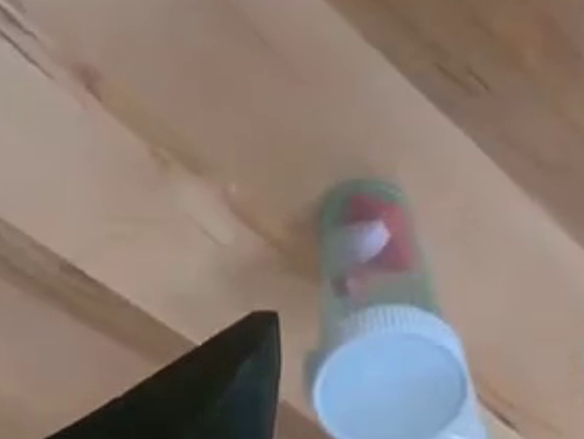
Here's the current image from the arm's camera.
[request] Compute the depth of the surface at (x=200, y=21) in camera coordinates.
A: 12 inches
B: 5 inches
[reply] B: 5 inches
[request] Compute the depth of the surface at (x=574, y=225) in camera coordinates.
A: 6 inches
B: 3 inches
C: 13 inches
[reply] A: 6 inches
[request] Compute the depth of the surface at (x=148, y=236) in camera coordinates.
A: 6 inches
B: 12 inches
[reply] A: 6 inches
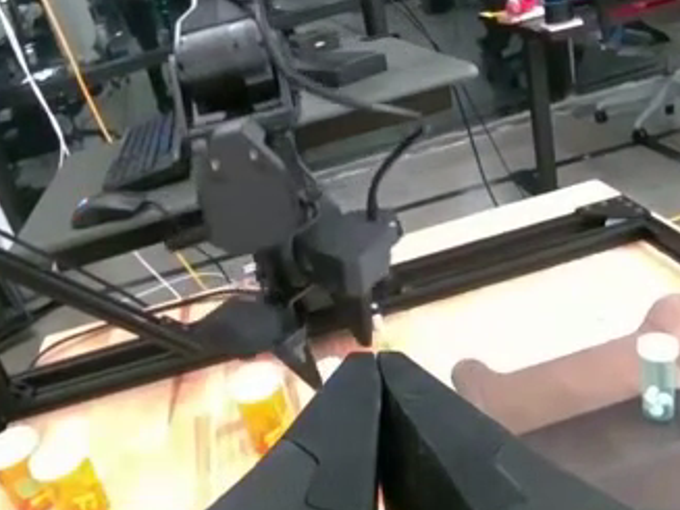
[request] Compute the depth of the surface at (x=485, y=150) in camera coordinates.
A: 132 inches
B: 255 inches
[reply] A: 132 inches
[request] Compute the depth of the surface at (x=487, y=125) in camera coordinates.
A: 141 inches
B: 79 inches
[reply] A: 141 inches
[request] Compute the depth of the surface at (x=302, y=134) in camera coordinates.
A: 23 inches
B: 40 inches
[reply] B: 40 inches
